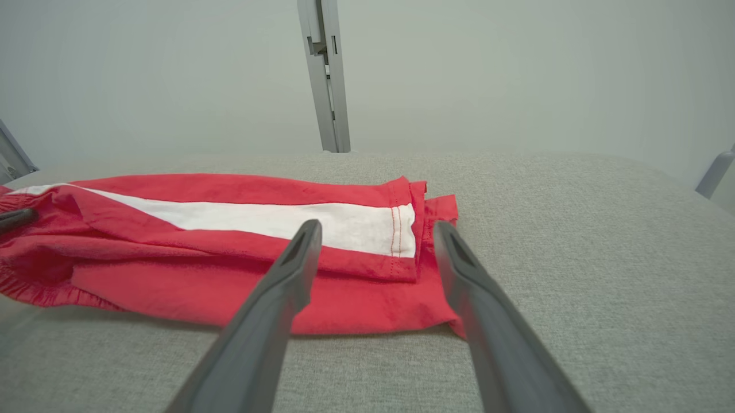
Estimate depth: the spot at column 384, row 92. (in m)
0.649
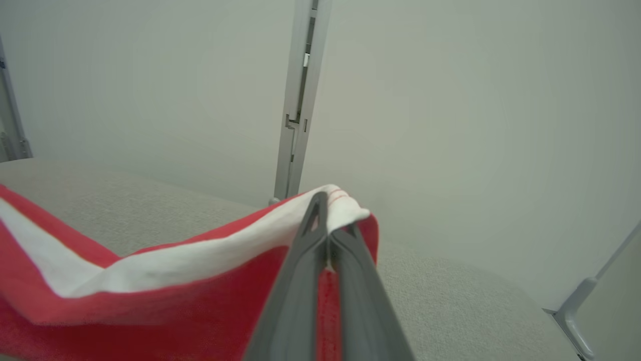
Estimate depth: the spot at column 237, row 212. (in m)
0.442
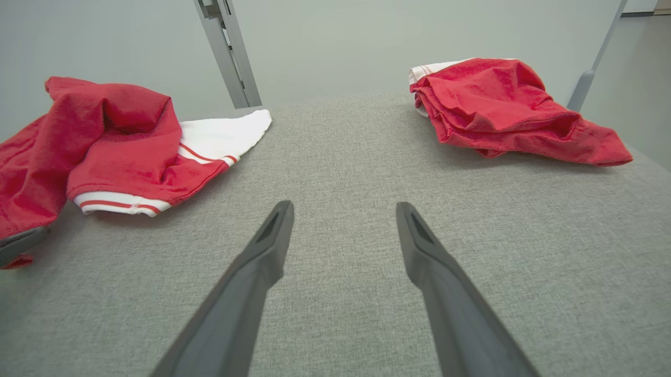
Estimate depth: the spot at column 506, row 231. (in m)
0.181
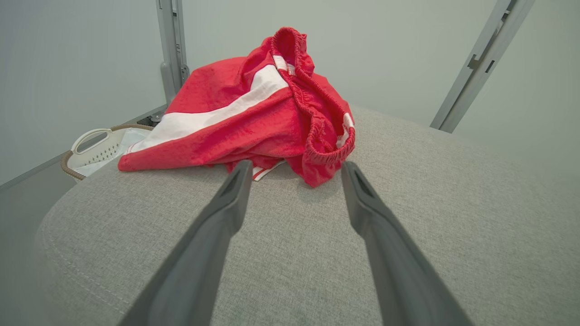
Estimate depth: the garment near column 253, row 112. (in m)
0.229
